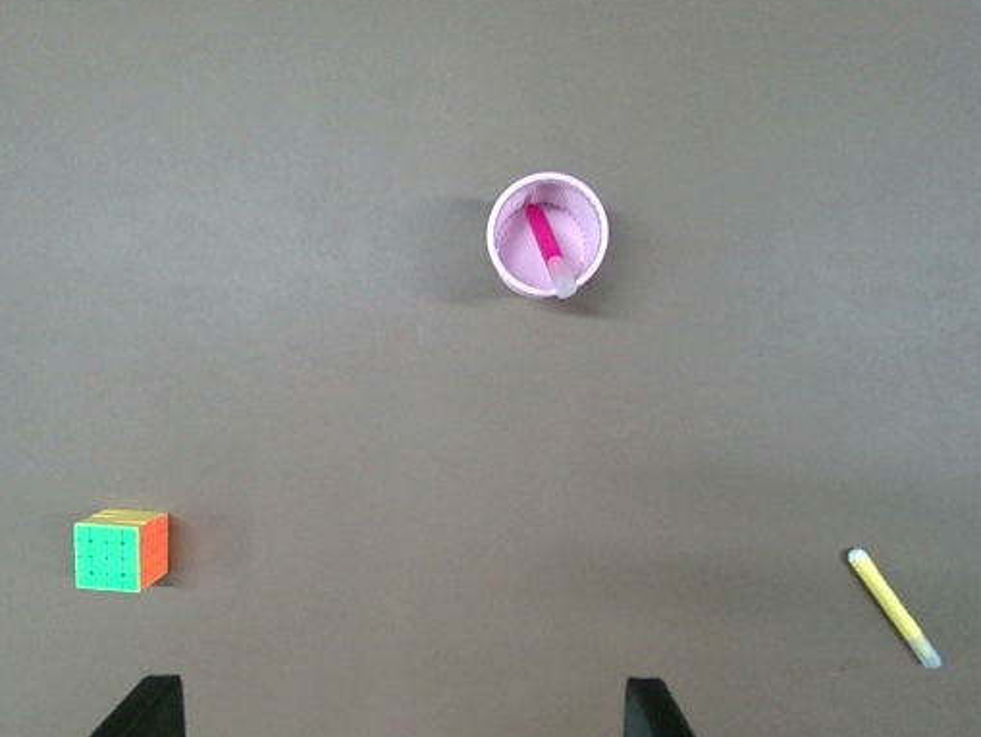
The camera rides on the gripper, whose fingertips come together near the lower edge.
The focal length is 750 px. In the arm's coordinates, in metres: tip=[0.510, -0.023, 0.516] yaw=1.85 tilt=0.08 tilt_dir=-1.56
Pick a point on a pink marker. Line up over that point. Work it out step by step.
Pink marker: at (565, 280)
Going straight down, the gripper lands at: (484, 471)
Error right in the picture ~ 0.066 m
Error up in the picture ~ 0.154 m
Picture right, in the arm's axes = (cos(yaw), sin(yaw)) = (cos(1.85), sin(1.85)) = (-0.276, 0.961)
Picture up, in the arm's axes = (-sin(yaw), cos(yaw)) = (-0.961, -0.276)
Move = error right * picture right + error up * picture up = 0.066 * (-0.276, 0.961) + 0.154 * (-0.961, -0.276) = (-0.166, 0.021) m
Target = tip + move = (0.510, -0.023) + (-0.166, 0.021) = (0.344, -0.002) m
Distance to move = sqrt((-0.166)**2 + 0.021**2) = 0.167 m
Lined up to begin with (within 0.02 m)? 0.167 >= 0.02, so no
